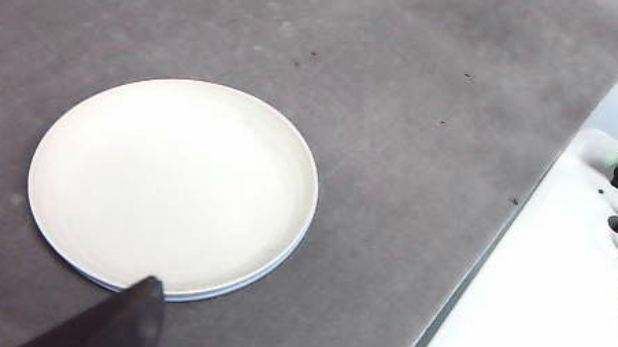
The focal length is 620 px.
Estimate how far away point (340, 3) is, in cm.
69.3
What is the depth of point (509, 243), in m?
0.55
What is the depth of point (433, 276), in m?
0.51
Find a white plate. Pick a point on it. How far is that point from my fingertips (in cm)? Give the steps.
Where the fingertips would meet: pixel (401, 290), depth ≈ 12.3 cm
White plate: pixel (181, 181), depth ≈ 50.0 cm
Forward = object depth − fingertip depth = 50.0 − 12.3 = 37.7 cm
Right of the fingertips ≈ -17.4 cm
Down from the fingertips ≈ 0.3 cm
Straight-line distance = √(forward² + right² + down²) = √(37.7² + (-17.4)² + 0.3²) = 41.5 cm
